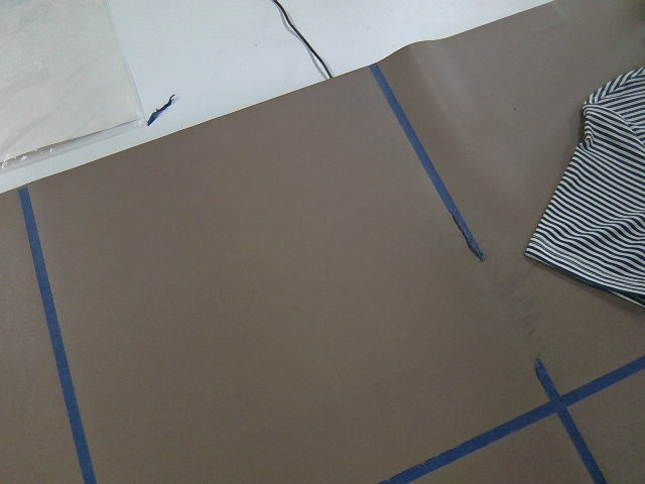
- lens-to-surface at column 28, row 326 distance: 443 millimetres.
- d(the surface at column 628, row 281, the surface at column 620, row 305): 24 millimetres.
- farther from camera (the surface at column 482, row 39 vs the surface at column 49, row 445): The surface at column 482, row 39.
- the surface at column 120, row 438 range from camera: 412 millimetres.
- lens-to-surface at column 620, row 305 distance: 448 millimetres.
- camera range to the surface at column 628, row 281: 450 millimetres.
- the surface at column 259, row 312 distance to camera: 447 millimetres.
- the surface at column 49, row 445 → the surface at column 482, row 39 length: 612 millimetres.
